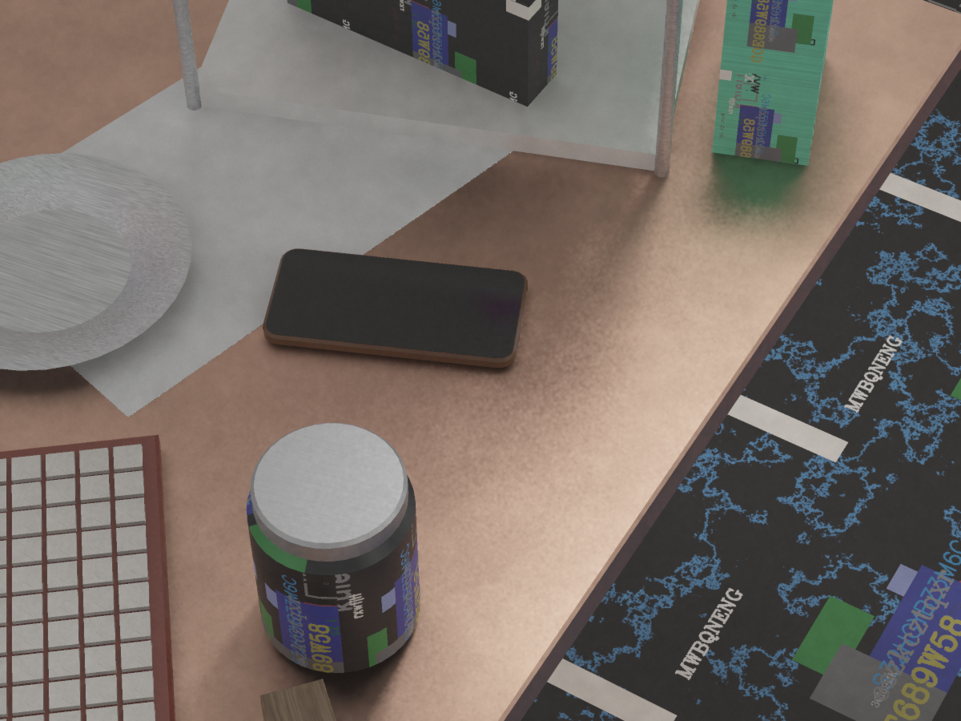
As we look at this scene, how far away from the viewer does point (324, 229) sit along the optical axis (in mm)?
1435

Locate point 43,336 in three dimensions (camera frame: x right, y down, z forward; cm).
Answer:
(-26.0, -1.5, 137.2)

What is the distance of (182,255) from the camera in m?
1.402

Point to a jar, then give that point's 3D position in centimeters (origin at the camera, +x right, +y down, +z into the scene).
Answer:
[334,547], at (-7.2, 9.2, 114.0)

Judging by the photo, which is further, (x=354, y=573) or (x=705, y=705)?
(x=705, y=705)

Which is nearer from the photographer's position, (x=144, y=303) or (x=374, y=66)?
(x=144, y=303)

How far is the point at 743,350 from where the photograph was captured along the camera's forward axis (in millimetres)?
1370

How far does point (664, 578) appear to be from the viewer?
213.9cm

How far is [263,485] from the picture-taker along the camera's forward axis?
116.2 cm

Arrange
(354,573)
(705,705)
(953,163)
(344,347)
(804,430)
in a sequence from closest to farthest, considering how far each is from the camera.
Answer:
(354,573) < (344,347) < (705,705) < (804,430) < (953,163)

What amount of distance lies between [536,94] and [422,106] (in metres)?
0.074

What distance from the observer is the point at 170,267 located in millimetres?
1397

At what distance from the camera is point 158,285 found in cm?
138.9

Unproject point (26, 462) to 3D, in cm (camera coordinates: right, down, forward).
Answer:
(-25.6, 5.8, 129.8)

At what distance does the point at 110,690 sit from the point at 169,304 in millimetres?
269

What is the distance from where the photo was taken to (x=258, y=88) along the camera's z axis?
4.907ft

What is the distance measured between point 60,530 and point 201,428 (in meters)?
0.110

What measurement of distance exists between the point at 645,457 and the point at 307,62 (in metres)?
0.378
